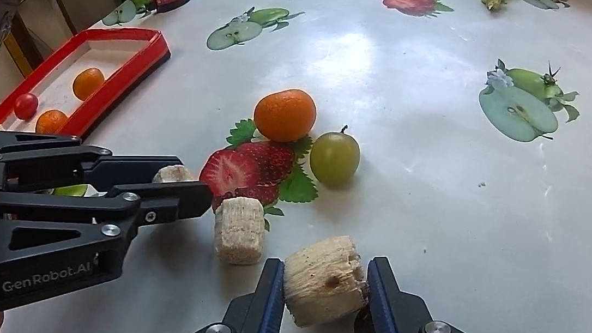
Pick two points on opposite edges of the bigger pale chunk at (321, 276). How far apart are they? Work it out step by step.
True size ≈ 3.0 cm
Endpoints: (311, 243), (336, 320)
Apparent size = √((336 - 311)² + (320 - 243)²) = 81 px
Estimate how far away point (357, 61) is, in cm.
24.6
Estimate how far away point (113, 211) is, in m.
0.108
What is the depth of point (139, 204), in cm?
12.1
